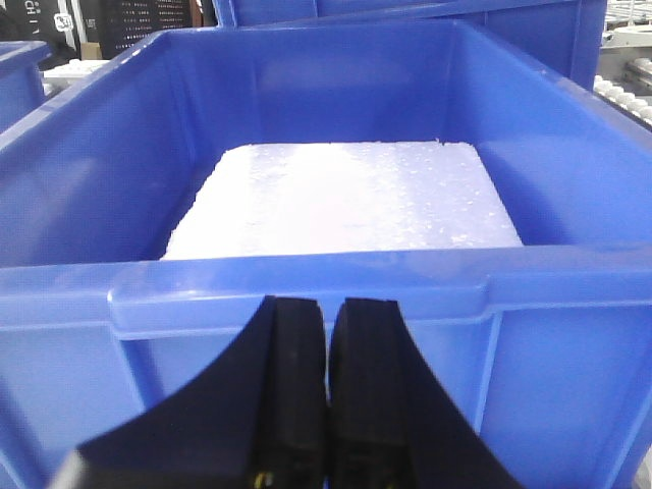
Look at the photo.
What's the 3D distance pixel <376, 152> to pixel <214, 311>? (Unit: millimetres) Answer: 339
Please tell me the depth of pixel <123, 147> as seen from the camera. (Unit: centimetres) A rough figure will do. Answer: 42
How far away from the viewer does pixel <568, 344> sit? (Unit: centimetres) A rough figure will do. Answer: 20
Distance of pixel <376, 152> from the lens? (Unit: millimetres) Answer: 476
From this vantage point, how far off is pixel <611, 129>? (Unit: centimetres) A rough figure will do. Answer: 26
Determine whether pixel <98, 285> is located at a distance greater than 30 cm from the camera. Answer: No
